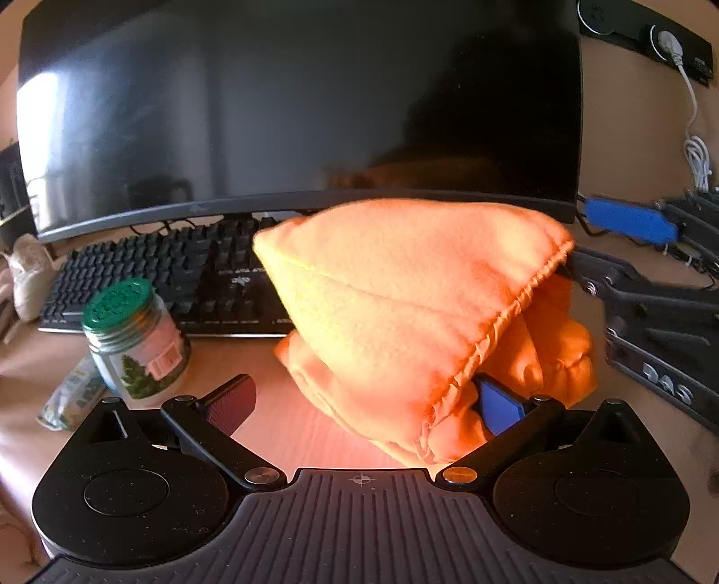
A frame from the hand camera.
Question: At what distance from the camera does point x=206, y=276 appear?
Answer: Roughly 0.310 m.

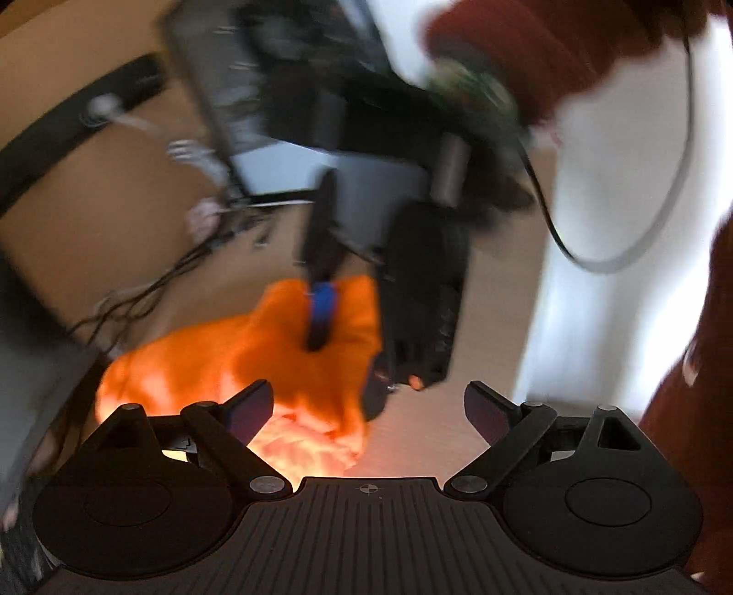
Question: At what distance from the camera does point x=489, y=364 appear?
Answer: Roughly 0.241 m.

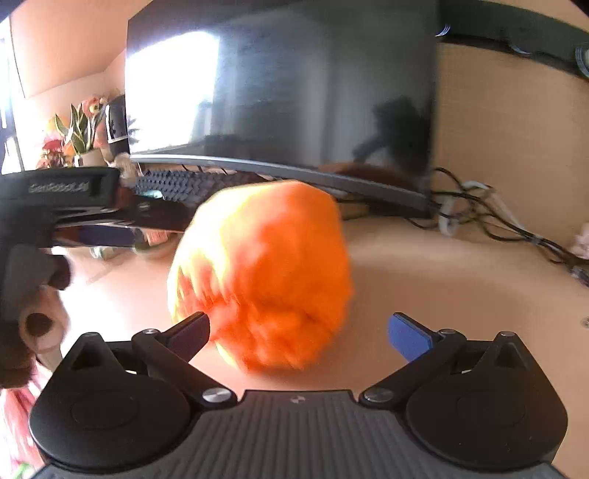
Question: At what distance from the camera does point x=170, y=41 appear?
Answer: Roughly 0.387 m.

